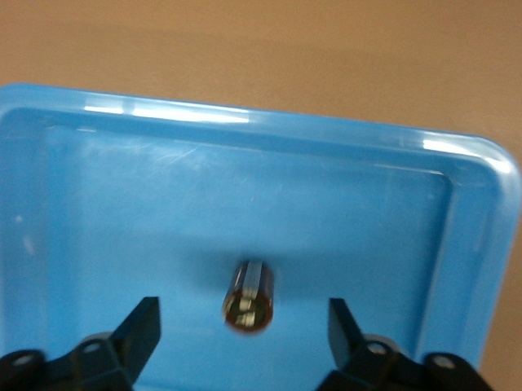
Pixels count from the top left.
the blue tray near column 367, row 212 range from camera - 21.4 cm
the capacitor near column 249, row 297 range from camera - 17.8 cm
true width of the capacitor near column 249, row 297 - 2.7 cm
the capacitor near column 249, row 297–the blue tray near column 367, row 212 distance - 9.8 cm
